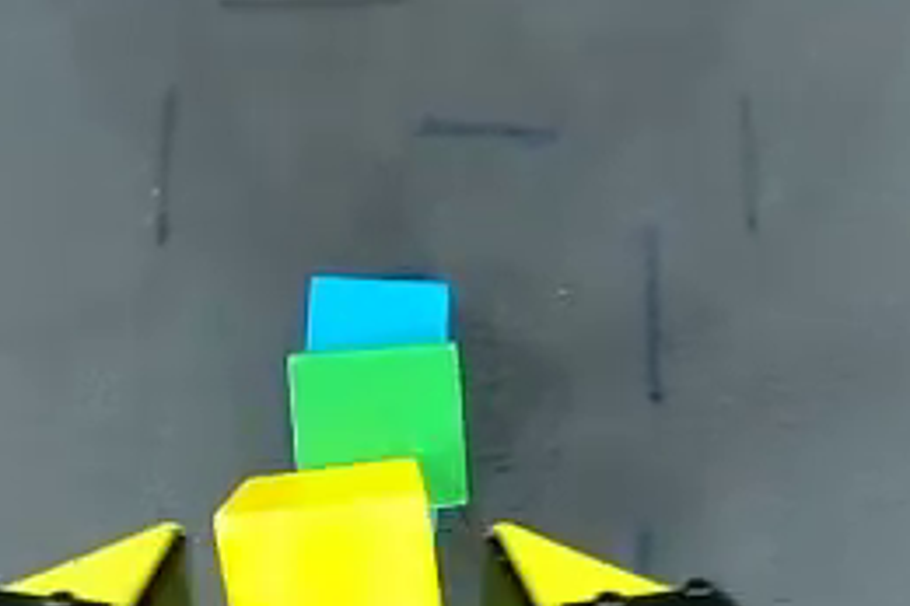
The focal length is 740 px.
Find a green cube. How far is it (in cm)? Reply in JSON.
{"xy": [383, 401], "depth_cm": 12.8}
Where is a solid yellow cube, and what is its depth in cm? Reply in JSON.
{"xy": [327, 548], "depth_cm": 9.7}
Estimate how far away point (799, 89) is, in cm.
19.2
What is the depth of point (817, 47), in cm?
19.3
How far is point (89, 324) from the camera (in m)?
0.189
